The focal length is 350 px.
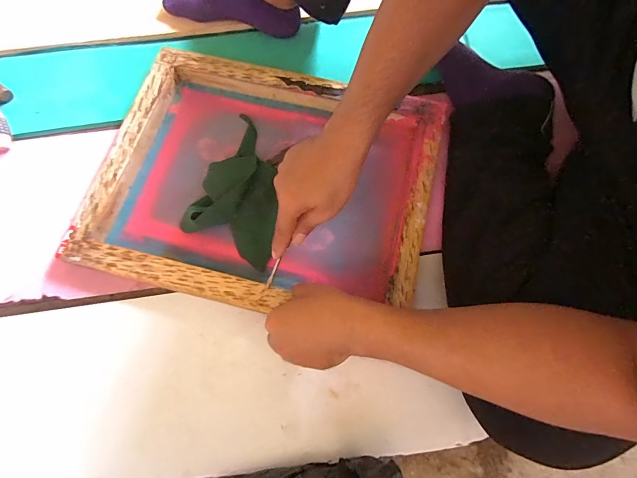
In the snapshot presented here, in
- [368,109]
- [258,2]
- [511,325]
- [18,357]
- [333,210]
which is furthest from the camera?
[258,2]

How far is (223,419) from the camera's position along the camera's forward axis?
0.438m

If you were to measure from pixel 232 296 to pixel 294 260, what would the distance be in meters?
0.101

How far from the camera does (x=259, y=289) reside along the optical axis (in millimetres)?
457

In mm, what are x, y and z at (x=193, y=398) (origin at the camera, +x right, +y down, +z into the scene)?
(-160, 204, 449)

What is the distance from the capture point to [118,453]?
0.424 metres

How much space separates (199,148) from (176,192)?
3.03 inches

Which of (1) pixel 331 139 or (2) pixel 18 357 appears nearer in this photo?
(1) pixel 331 139

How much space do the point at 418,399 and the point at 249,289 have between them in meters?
0.255

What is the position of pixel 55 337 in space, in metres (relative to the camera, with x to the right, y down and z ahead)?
(-0.351, 0.132, 0.469)

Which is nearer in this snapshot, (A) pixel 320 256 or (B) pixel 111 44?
(A) pixel 320 256

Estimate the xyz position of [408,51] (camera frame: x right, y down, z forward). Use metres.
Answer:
(0.087, -0.180, 0.336)

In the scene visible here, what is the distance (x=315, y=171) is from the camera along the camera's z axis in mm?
367

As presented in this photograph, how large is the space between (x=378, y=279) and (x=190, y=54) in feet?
1.524

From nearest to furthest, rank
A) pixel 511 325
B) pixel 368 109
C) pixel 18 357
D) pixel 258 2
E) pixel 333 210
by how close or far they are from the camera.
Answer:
pixel 511 325
pixel 368 109
pixel 333 210
pixel 18 357
pixel 258 2

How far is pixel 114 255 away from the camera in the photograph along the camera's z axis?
467 millimetres

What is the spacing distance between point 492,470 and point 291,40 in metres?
0.711

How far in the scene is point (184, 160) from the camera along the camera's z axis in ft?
1.755

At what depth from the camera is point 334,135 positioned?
36.3 cm

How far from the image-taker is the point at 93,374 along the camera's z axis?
0.459 meters

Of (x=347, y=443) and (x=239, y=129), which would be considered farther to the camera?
(x=239, y=129)

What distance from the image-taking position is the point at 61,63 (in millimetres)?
603

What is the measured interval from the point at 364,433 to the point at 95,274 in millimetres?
417
